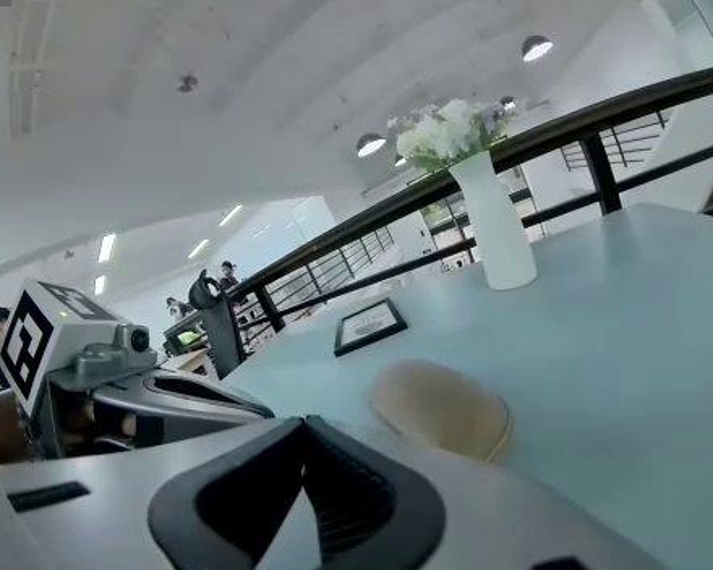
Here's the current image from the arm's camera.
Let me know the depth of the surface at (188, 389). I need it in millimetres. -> 142 mm
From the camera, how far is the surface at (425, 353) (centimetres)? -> 36 cm
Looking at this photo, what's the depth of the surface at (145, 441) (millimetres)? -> 85 mm
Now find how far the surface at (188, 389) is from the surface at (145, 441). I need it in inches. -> 2 in
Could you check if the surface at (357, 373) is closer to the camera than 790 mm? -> yes
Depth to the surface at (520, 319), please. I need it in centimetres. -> 33 cm
